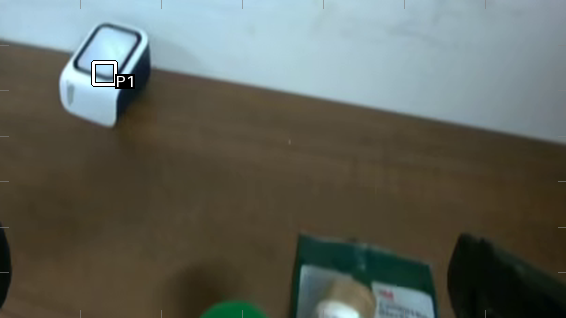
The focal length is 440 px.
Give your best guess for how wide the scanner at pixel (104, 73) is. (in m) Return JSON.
{"estimate_m": 0.103}
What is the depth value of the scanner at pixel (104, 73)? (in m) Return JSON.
{"estimate_m": 0.591}
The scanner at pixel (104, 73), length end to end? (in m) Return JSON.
{"estimate_m": 0.149}
